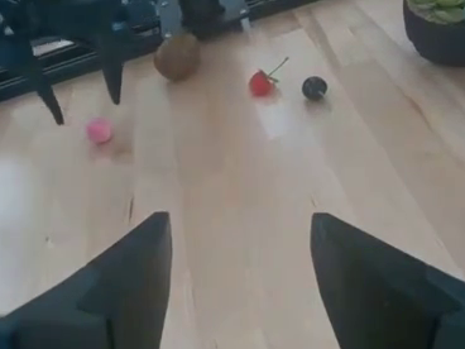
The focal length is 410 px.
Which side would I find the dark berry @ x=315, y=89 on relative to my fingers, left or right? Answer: right
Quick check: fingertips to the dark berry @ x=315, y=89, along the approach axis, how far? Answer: 31.9 cm
